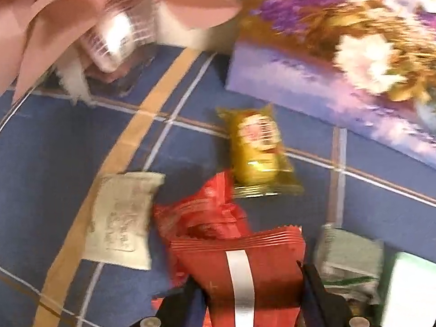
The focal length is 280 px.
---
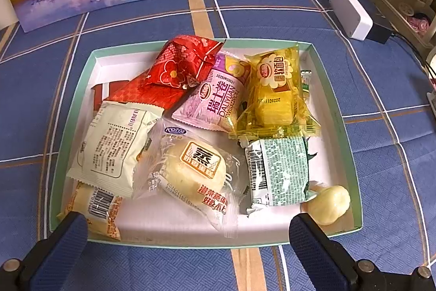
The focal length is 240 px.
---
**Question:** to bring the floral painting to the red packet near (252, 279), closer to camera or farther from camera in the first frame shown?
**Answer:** Closer.

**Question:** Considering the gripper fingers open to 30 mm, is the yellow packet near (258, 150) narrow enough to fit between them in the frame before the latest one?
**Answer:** No.

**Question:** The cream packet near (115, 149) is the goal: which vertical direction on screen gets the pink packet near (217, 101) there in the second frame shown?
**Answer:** Down.

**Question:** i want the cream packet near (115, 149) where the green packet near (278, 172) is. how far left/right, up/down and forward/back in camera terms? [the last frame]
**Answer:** Right: 135 mm, down: 19 mm, back: 7 mm.

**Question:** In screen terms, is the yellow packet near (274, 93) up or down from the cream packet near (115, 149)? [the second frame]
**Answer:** Up.

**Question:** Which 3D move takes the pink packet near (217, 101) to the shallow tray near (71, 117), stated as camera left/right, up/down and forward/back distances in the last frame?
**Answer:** Left: 160 mm, down: 11 mm, forward: 22 mm.

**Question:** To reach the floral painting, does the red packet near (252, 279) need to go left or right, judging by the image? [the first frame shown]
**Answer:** Right.

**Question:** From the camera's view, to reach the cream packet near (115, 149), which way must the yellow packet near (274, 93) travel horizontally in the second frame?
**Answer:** Left.

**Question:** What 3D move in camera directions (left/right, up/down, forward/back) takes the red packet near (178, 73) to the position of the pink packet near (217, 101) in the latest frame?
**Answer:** Right: 39 mm, down: 33 mm, back: 18 mm.

